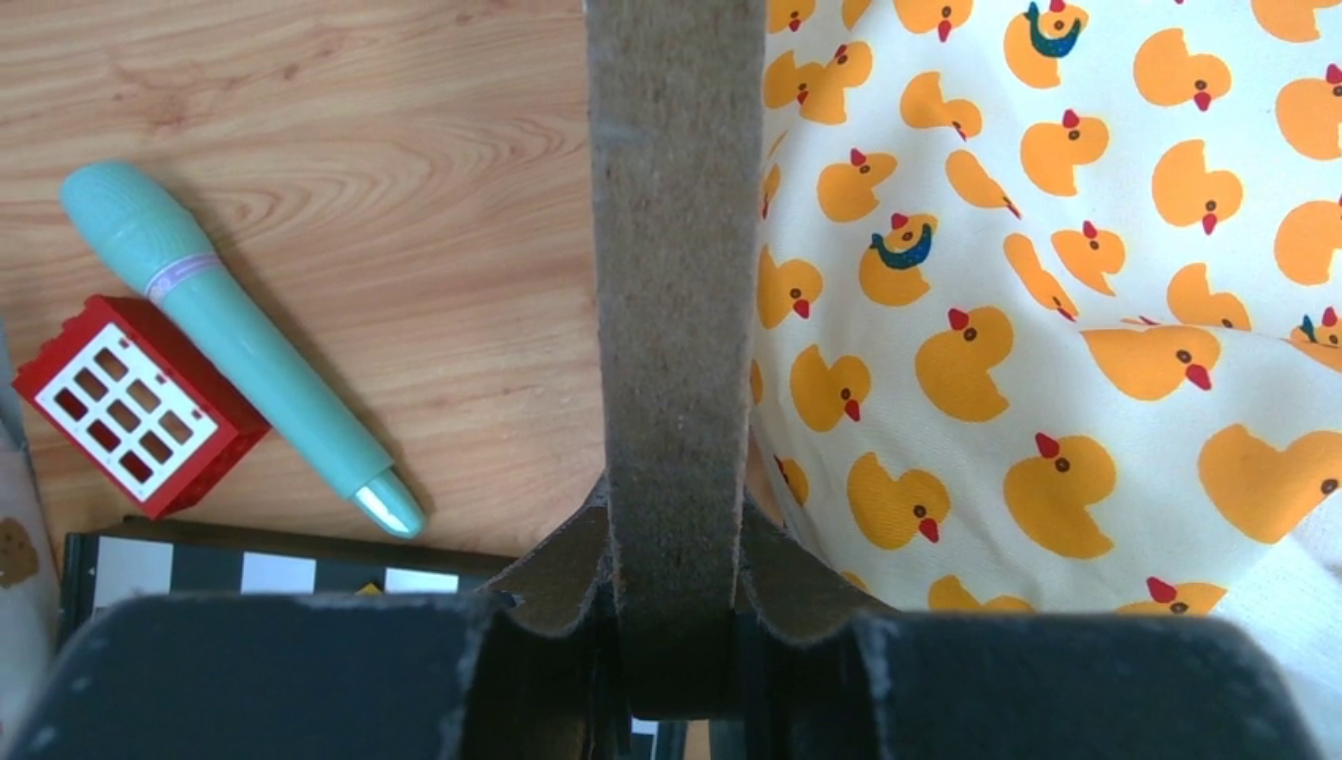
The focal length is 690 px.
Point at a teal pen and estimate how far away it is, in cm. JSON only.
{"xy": [146, 238], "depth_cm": 32.4}
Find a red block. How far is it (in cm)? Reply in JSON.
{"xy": [119, 380], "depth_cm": 33.5}
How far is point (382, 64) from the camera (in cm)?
36.1
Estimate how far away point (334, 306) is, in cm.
36.8
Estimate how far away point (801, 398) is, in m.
0.197
